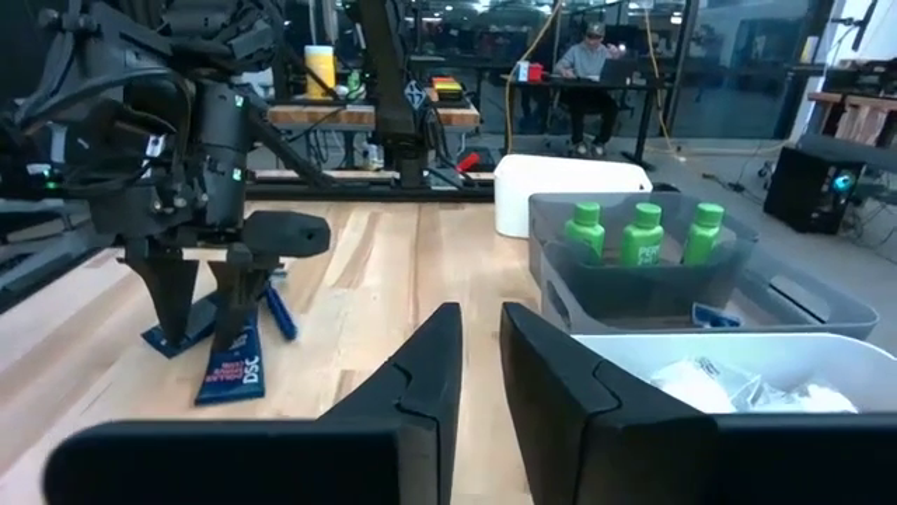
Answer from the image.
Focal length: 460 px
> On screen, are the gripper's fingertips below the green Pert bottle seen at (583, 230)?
yes
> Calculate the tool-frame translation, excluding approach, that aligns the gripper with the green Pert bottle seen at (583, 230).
11 centimeters right, then 8 centimeters down
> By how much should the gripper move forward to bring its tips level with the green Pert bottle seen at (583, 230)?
approx. 30 centimeters
